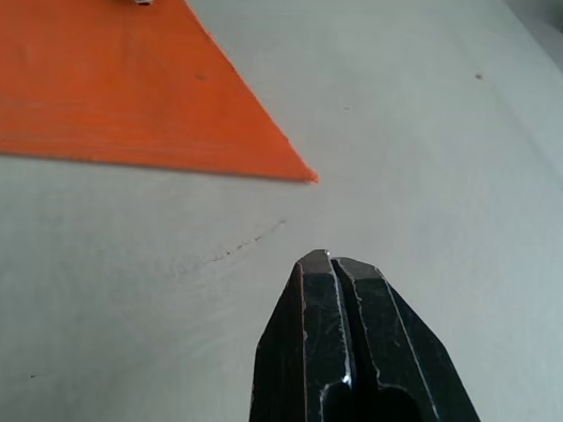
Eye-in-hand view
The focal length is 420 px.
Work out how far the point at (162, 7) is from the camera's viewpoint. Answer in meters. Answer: about 0.174 m
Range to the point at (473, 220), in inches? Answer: about 6.3 in
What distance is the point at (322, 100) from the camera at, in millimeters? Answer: about 171 mm
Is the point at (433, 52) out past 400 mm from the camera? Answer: no
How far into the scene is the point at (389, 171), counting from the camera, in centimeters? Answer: about 16.2 cm
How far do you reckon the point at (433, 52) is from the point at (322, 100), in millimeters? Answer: about 72 mm
